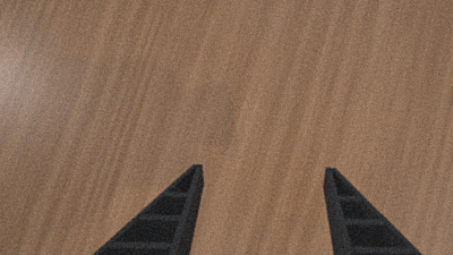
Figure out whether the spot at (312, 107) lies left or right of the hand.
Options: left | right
right
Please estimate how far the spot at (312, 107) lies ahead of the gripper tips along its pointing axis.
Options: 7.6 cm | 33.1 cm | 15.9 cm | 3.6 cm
7.6 cm
